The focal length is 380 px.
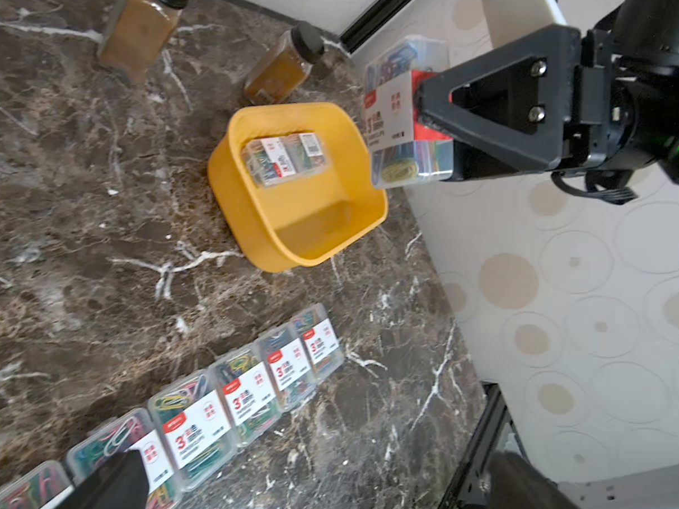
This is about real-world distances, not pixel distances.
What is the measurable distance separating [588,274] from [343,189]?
0.449m

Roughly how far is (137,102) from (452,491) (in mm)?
612

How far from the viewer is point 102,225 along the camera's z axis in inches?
11.59

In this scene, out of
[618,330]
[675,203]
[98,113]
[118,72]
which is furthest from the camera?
[618,330]

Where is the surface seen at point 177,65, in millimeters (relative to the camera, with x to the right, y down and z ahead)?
(-180, -195, 404)

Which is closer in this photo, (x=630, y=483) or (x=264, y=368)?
(x=264, y=368)

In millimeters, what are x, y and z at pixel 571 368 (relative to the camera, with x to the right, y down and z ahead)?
(420, 195, 715)

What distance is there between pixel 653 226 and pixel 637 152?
0.462 meters

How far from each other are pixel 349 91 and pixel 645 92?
0.516m

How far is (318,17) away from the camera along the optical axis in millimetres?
700

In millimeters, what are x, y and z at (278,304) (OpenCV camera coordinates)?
(-69, 52, 412)

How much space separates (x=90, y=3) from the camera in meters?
0.346

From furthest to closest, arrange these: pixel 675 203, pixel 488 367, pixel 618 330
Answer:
pixel 488 367 > pixel 618 330 > pixel 675 203

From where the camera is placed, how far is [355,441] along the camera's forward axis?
43.7cm

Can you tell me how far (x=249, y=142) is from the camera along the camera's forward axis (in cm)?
42.4

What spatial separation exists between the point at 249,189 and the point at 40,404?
215 millimetres

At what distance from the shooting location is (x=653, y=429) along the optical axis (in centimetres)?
66.9

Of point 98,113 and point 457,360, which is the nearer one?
point 98,113

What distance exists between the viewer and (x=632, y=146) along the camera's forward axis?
249 mm

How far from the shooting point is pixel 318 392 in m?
0.417

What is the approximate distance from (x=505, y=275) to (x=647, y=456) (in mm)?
366

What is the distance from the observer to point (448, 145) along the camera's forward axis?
205 millimetres

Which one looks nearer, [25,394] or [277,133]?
[25,394]
